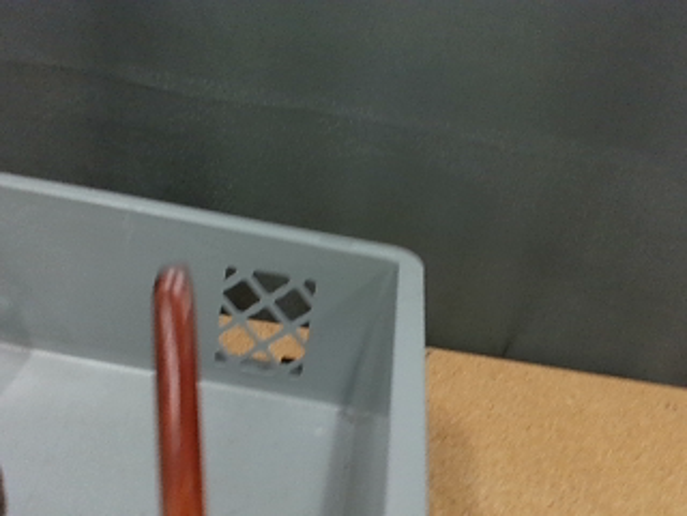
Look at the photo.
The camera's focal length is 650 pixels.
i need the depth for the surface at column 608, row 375 roughly 64.0 centimetres
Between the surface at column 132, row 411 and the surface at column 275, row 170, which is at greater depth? the surface at column 275, row 170
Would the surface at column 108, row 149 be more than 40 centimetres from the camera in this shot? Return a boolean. true
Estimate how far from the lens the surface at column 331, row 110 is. roughly 54.0 centimetres
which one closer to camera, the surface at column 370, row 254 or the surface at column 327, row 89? the surface at column 370, row 254
